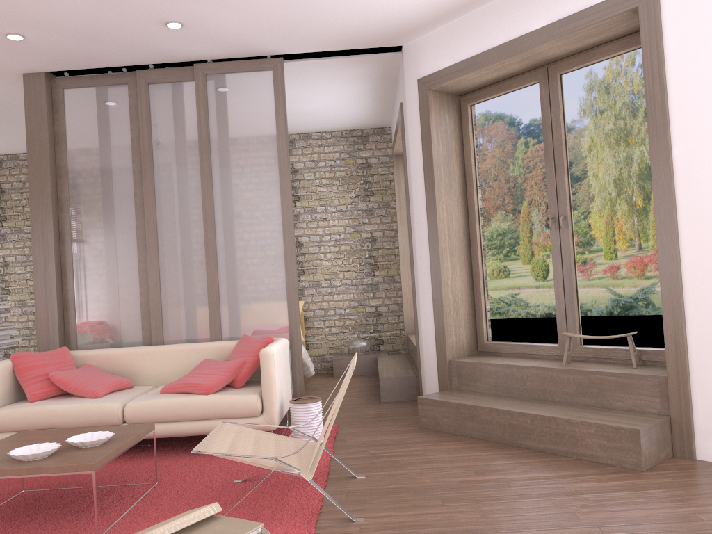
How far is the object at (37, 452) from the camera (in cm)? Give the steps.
Edges: (7, 454), (61, 445)
Actual size ~ 27.8 cm
Size in pixels = sqrt((61 - 7)**2 + (454 - 445)**2) = 55 px
Focal length ~ 620 px
Distance from the camera = focal length * actual size / size in pixels = 620 * 27.8 / 55 = 313.4 cm
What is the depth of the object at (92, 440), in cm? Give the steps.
Edges: (65, 441), (114, 433)
Actual size ~ 26.8 cm
Size in pixels = sqrt((114 - 65)**2 + (441 - 433)**2) = 50 px
Distance from the camera = focal length * actual size / size in pixels = 620 * 26.8 / 50 = 332.3 cm
